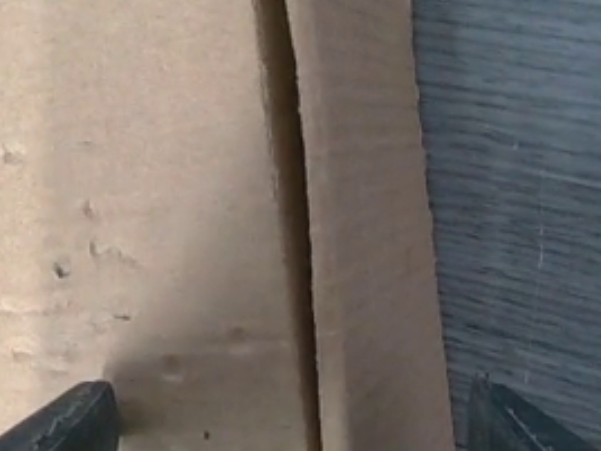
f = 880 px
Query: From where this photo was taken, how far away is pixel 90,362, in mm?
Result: 143 mm
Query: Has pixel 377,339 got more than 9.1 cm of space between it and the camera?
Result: Yes
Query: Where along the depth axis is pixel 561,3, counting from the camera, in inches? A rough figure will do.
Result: 7 in
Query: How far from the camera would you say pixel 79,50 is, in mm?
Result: 140 mm
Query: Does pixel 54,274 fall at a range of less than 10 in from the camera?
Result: Yes
